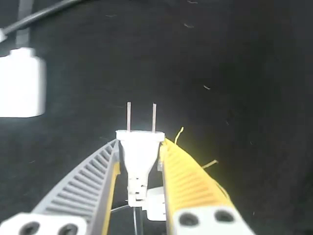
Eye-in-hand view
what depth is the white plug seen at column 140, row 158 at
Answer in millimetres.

128 mm, roughly.

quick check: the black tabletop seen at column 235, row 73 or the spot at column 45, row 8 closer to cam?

The spot at column 45, row 8 is closer.

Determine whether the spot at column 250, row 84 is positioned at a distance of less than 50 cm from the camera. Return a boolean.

True

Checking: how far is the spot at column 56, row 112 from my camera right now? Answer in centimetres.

Close to 21.3 cm.

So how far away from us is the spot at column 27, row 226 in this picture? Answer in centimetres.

7.0 cm from the camera.

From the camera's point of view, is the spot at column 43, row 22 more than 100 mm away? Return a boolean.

True

